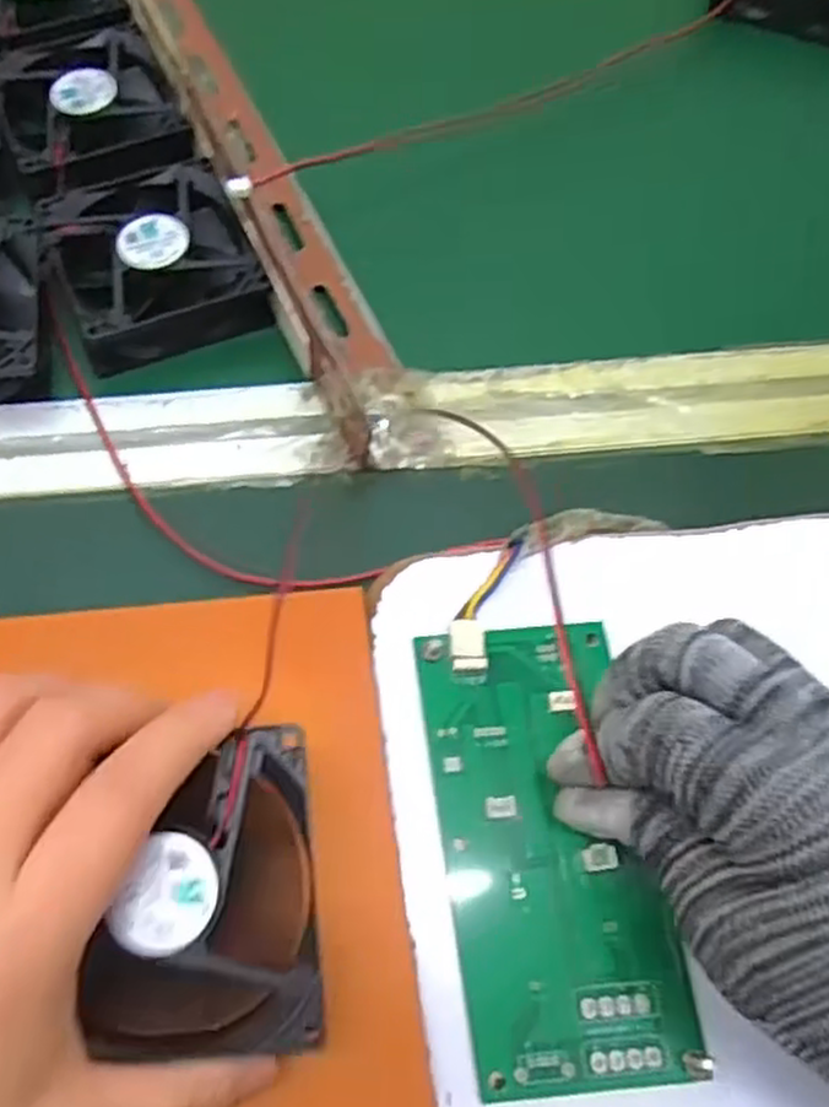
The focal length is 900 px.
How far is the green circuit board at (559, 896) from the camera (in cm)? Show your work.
Endpoints: (519, 629), (597, 1091)
True span ≈ 14.3 cm
Span in the image = √((597 − 519)² + (1091 − 629)²) = 469 px
Depth = focal length × true span / span in the image = 900 × 14.3 / 469 = 27.4 cm
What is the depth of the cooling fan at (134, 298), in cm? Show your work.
Endpoints: (65, 299), (249, 240)
True span ≈ 8.2 cm
Span in the image = √((249 − 65)² + (299 − 240)²) = 193 px
Depth = focal length × true span / span in the image = 900 × 8.2 / 193 = 38.2 cm
